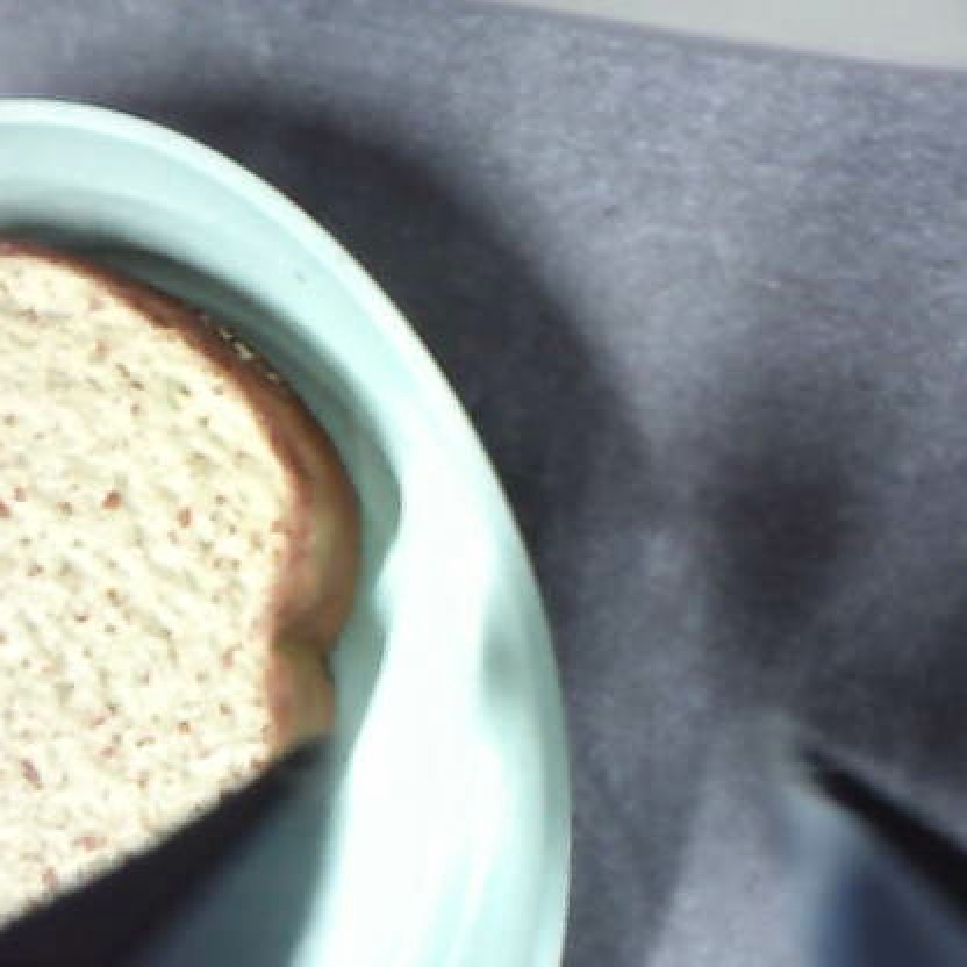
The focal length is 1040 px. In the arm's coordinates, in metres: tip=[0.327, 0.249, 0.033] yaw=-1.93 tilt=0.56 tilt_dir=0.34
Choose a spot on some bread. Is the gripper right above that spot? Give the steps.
Bread: at (5, 628)
Where the gripper would land: (561, 755)
Error right in the image ≈ -0.090 m
Error up in the image ≈ 0.014 m
Image right, in the arm's axes = (cos(yaw), sin(yaw)) = (cos(-1.93), sin(-1.93)) = (-0.352, -0.936)
Image up, in the arm's axes = (-sin(yaw), cos(yaw)) = (0.936, -0.352)
Move = error right × image right + error up × image up = -0.090 × (-0.352, -0.936) + 0.014 × (0.936, -0.352) = (0.045, 0.079) m
Goal = tip + move = (0.327, 0.249) + (0.045, 0.079) = (0.372, 0.328) m
Distance to move = √(0.045² + 0.079²) = 0.091 m
Lined up (within 0.02 m)? 0.091 ≥ 0.02, so no
